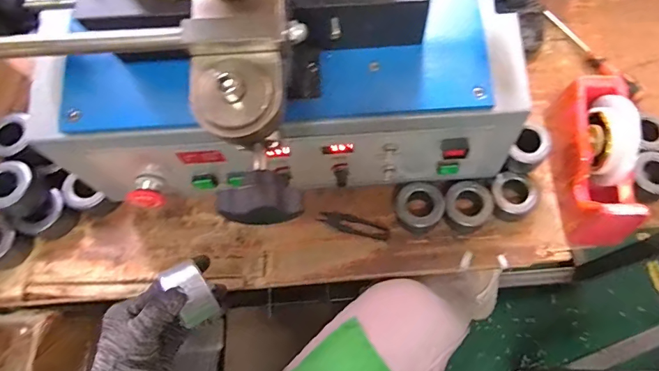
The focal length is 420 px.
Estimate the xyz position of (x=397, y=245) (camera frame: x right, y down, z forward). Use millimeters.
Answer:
(91, 78, 534)

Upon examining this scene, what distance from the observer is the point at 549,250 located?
0.509 metres

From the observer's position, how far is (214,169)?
0.474 meters

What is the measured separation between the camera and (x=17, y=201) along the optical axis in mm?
557

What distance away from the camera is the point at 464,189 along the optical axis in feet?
1.694

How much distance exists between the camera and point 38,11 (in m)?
0.415

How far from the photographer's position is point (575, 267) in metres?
1.033

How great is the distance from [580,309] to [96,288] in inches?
42.08

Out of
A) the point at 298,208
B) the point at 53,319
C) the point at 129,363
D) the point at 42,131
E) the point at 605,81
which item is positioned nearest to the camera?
the point at 298,208

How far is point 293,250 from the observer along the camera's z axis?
55.7 cm

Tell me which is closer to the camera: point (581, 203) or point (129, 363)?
point (129, 363)

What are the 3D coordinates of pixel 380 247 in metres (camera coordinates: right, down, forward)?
(0.068, 0.080, 0.536)

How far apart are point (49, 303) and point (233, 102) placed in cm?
44.6

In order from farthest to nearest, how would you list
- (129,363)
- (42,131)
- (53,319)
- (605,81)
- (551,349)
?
(551,349) > (53,319) > (605,81) > (42,131) > (129,363)

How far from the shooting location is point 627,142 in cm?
44.5

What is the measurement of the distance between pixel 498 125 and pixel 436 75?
0.266 feet

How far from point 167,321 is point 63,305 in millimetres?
241

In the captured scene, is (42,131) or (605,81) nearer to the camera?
(42,131)

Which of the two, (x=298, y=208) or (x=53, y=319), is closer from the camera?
(x=298, y=208)

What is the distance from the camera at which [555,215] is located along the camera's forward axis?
523 millimetres

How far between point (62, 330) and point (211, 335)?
50.0 cm

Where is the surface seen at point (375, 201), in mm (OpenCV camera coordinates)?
(64, 21, 556)

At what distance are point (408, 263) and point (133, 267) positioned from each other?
0.353 meters
